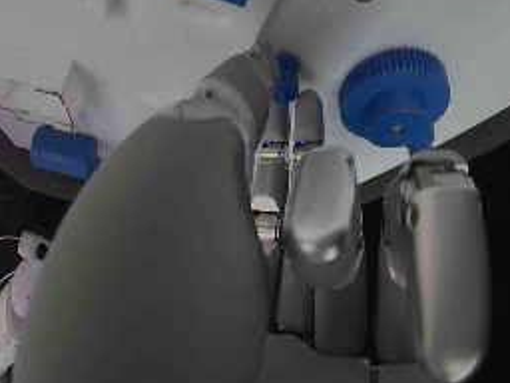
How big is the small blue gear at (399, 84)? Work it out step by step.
Physical span ~ 4.6 cm
Edge pixels: (375, 142), (415, 48)
Span in the image = sqrt((415 - 375)**2 + (142 - 48)**2) = 102 px
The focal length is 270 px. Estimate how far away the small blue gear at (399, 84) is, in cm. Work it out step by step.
Depth = focal length * physical span / span in the image = 270 * 4.6 / 102 = 12.2 cm
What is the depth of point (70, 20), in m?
0.114
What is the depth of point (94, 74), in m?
0.154
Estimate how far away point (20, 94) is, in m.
0.144
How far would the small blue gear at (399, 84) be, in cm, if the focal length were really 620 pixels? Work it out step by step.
Depth = focal length * physical span / span in the image = 620 * 4.6 / 102 = 28.0 cm
